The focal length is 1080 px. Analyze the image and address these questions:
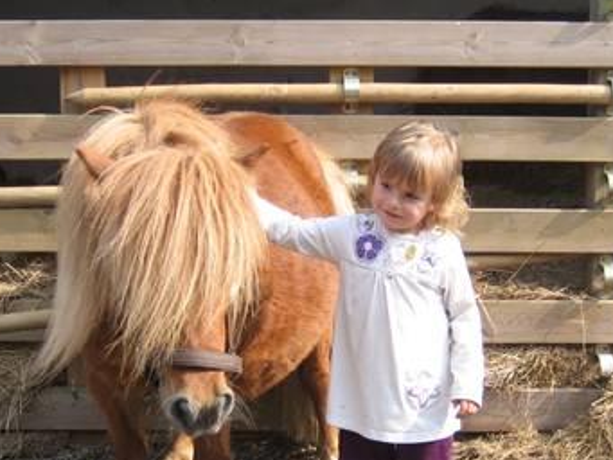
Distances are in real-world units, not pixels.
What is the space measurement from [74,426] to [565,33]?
2.45 meters

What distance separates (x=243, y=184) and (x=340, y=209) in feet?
3.37

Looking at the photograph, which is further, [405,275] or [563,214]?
[563,214]

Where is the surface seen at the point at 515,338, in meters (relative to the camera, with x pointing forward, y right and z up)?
(4.24, 0.83, -0.43)

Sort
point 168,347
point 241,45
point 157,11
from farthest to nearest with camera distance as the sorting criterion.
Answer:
point 157,11 → point 241,45 → point 168,347

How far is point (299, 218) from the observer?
319 cm

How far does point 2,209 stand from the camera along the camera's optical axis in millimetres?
4243

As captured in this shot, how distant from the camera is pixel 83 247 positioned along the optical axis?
9.39ft

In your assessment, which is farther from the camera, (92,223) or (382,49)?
(382,49)

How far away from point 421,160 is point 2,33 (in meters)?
2.03

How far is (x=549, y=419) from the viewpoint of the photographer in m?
4.23

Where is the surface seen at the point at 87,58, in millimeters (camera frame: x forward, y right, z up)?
(4153, -828, 646)

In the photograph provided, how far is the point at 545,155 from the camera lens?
416 centimetres

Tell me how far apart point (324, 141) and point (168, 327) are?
177 cm

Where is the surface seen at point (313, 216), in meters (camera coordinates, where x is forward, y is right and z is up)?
(3.60, 0.02, 0.04)

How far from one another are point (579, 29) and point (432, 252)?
5.11ft

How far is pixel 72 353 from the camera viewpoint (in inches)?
116

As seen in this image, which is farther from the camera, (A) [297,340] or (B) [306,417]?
(B) [306,417]

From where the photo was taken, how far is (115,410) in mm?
3214

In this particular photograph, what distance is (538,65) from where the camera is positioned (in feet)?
13.8

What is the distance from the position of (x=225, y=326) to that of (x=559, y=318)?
1.84 metres

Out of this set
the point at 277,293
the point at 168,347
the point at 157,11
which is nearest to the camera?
the point at 168,347

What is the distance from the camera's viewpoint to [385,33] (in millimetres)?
4158
